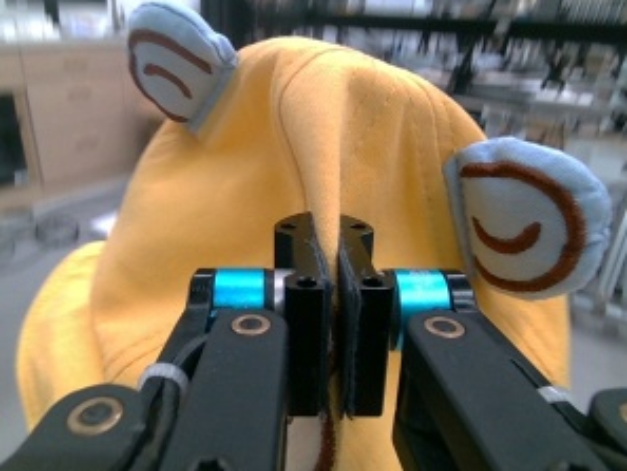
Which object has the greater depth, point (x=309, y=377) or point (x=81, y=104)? Point (x=81, y=104).
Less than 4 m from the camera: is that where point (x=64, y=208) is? Yes.
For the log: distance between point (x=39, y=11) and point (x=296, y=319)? 3.1 m.
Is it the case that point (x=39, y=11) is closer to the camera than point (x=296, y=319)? No.
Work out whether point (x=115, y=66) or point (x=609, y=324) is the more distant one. Point (x=115, y=66).
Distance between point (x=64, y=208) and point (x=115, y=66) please 0.9 m.
